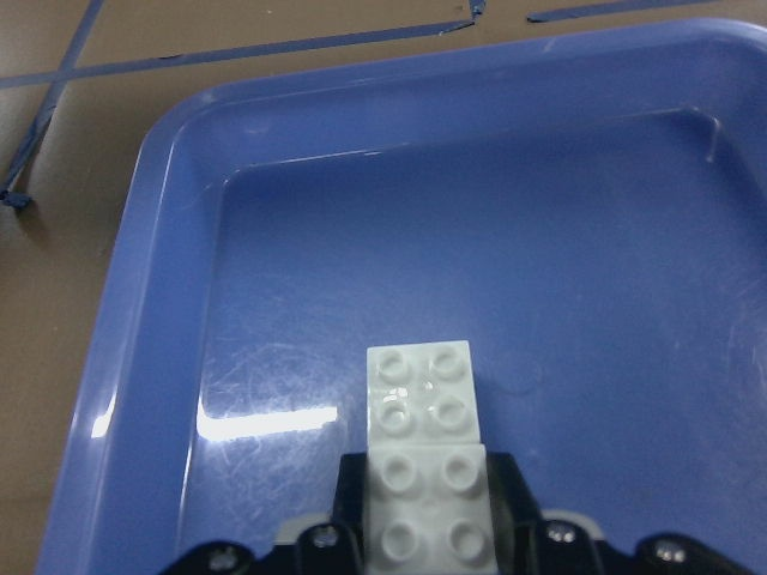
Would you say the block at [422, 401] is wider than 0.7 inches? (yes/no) yes
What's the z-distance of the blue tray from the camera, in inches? 8.9
